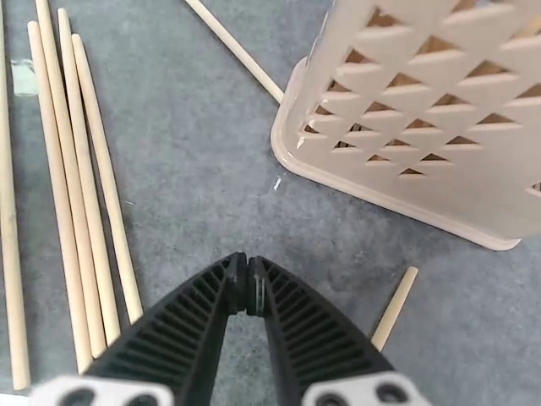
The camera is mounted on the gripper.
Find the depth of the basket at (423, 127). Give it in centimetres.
12.9
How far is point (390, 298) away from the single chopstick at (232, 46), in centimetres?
15.3
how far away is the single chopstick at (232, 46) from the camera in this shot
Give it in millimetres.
209
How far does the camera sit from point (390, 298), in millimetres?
182
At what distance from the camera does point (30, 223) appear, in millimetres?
168
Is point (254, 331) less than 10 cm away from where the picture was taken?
no
